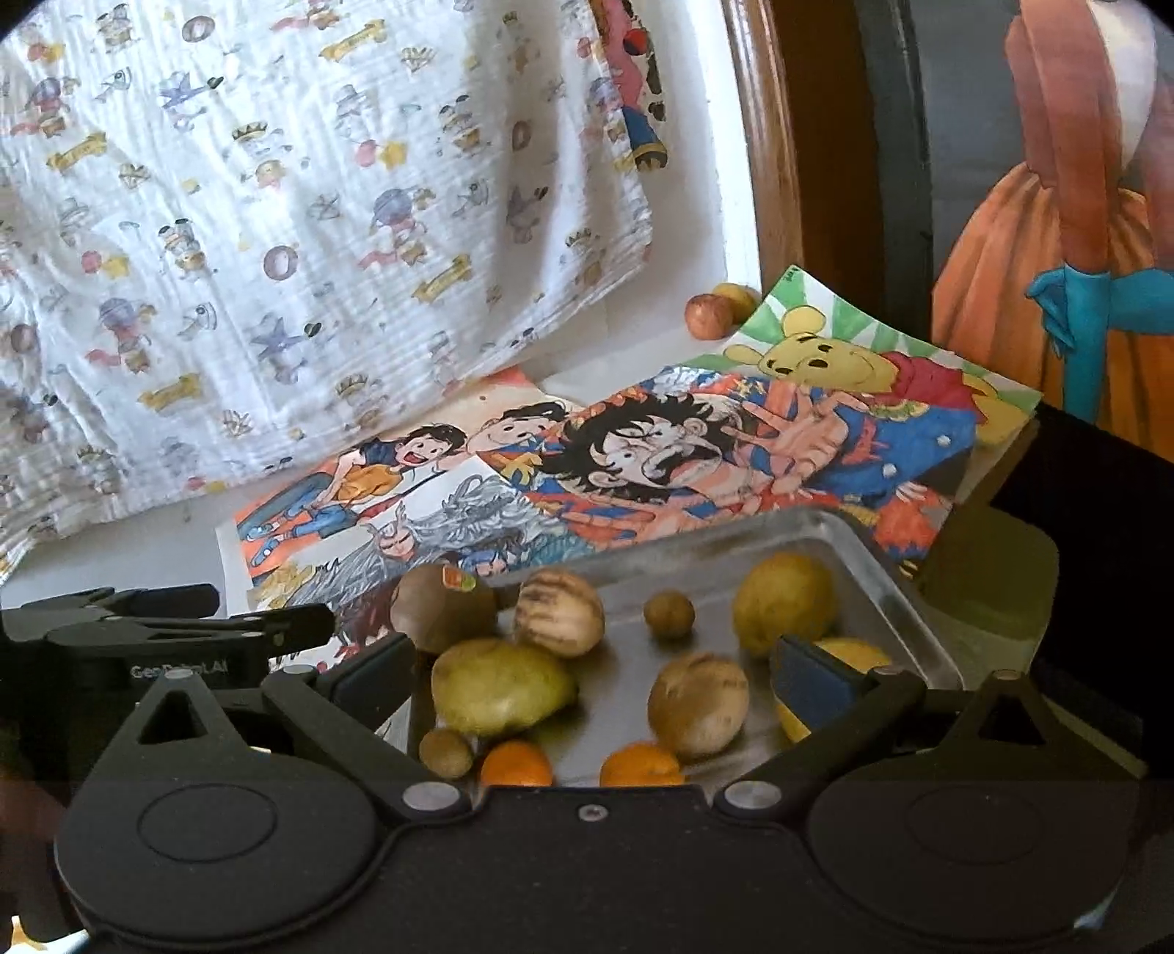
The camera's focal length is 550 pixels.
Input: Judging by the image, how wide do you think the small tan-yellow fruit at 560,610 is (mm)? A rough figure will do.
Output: 50
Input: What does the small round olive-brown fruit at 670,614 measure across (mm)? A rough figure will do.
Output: 28
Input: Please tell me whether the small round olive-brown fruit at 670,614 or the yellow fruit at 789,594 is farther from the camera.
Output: small round olive-brown fruit
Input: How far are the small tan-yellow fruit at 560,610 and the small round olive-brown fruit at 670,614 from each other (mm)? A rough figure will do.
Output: 64
